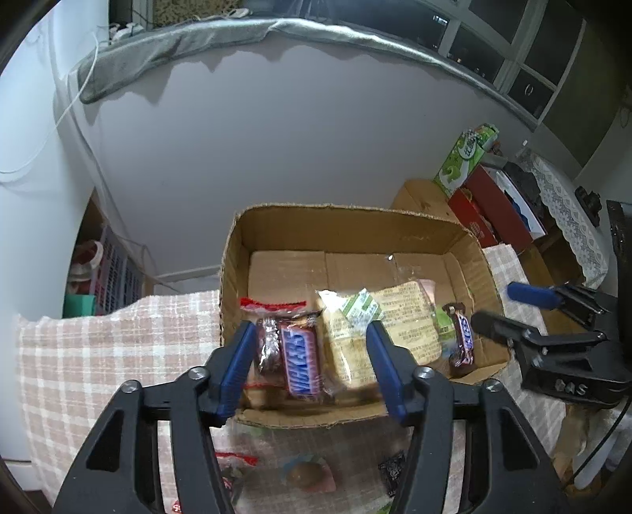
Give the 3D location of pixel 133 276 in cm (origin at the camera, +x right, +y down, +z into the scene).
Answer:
(-63.5, 4.8, 69.8)

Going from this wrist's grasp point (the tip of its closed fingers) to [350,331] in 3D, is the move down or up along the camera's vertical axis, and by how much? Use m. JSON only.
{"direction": "down", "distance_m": 0.020}

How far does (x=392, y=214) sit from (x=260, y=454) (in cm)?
25.5

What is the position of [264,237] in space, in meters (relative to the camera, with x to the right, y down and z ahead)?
(-0.046, -0.025, 0.231)

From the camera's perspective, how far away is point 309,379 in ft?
0.494

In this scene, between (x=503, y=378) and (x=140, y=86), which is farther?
(x=140, y=86)

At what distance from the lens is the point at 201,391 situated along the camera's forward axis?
67mm

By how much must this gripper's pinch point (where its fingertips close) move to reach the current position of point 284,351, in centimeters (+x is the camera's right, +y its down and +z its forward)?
(-1.8, 2.6, 2.8)

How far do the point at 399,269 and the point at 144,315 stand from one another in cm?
27.7

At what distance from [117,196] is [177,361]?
1.874 feet

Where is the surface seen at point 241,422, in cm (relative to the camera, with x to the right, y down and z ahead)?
(-4.2, 9.7, 12.1)

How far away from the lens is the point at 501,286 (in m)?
0.292

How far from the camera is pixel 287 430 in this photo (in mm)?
172

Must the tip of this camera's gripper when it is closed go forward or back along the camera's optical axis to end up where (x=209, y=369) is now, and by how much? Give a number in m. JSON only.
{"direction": "back", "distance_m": 0.053}

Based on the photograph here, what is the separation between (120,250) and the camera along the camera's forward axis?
2.004 ft

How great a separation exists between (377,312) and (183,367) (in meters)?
0.178

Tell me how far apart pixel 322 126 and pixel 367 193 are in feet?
1.094

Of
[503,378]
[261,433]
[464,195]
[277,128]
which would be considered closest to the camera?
[261,433]

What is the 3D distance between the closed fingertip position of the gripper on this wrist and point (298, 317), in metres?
0.046

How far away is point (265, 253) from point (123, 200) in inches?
22.09

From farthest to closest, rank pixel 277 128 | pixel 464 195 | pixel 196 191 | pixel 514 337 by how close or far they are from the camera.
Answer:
pixel 464 195, pixel 196 191, pixel 277 128, pixel 514 337

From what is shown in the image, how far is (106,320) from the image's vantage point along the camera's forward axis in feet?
0.586

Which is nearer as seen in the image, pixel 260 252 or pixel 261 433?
pixel 261 433

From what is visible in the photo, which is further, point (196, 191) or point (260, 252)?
point (196, 191)

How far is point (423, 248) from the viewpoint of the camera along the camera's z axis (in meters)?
0.274

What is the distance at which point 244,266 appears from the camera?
0.734 feet

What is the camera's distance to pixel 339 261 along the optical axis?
0.259 m
